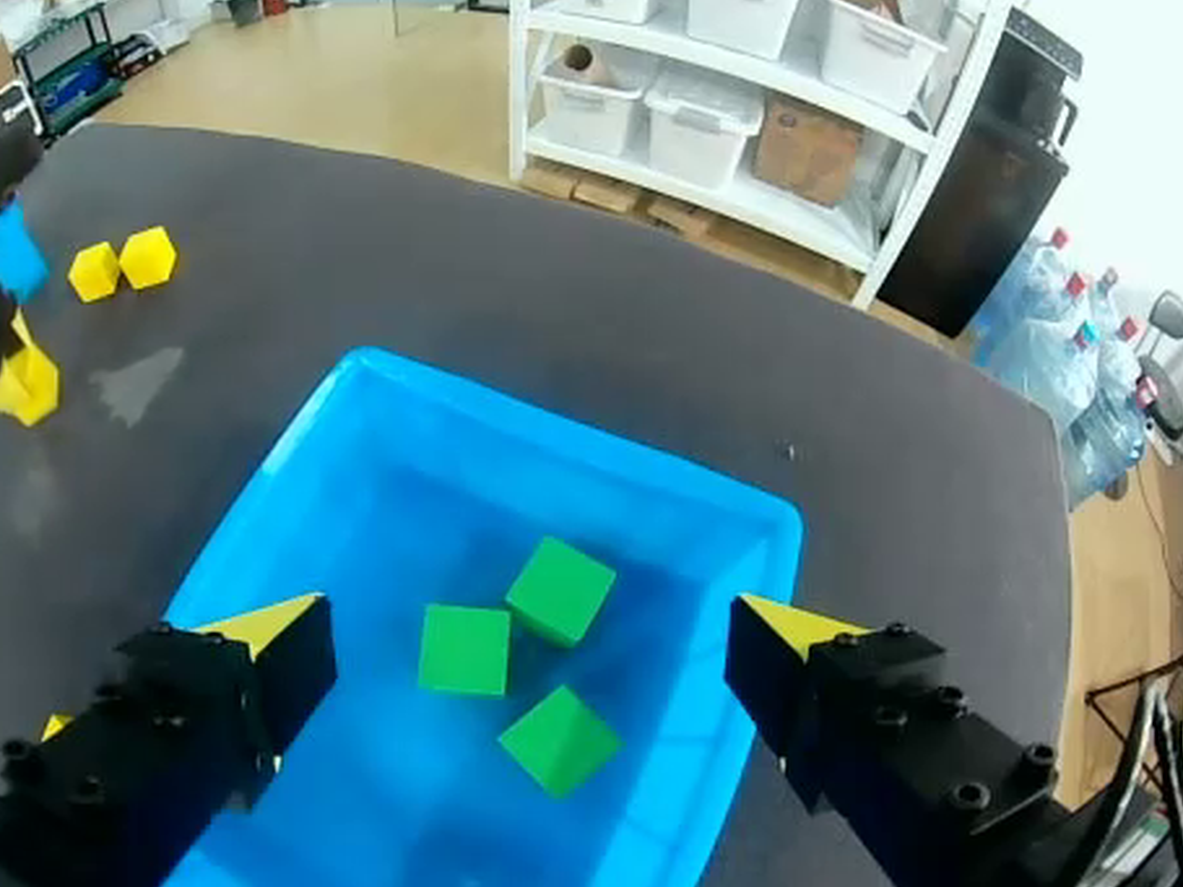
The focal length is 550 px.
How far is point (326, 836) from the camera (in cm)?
14.9
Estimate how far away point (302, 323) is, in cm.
29.4
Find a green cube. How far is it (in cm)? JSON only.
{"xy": [560, 591], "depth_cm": 18.3}
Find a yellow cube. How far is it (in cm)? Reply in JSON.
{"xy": [149, 253], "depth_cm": 29.7}
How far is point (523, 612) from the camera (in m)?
0.180
